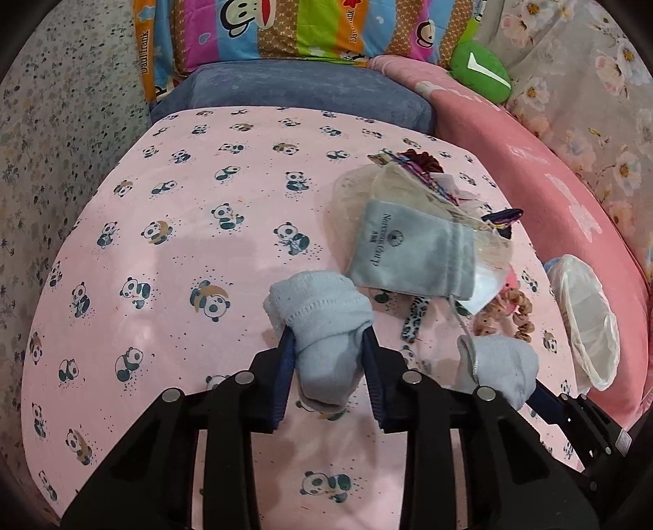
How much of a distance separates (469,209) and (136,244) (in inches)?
15.55

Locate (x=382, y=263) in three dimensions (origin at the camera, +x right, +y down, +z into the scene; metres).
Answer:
(0.042, -0.001, 0.189)

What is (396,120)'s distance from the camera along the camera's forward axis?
0.642 m

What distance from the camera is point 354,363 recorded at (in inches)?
4.13

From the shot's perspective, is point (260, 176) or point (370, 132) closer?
point (260, 176)

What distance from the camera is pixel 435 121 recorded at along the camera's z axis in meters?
0.674

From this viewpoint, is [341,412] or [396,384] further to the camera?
[341,412]

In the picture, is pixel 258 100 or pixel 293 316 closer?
pixel 293 316

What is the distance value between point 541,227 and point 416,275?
1.622 feet

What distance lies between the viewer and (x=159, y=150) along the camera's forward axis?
28.9cm

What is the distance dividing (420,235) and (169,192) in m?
0.270

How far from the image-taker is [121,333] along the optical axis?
0.494 feet

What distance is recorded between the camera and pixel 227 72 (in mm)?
513

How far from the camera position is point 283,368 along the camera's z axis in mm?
87

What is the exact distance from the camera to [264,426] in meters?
0.063

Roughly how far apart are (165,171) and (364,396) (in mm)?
337

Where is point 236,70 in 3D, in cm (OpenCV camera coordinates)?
(-26.1, -55.8, 52.5)

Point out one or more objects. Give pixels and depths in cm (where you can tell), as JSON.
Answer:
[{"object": "striped cartoon-monkey pillow", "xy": [285, 29]}, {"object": "balled pale blue sock", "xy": [322, 321], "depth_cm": 10.7}, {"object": "blue cushion", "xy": [294, 94], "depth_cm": 48.9}]
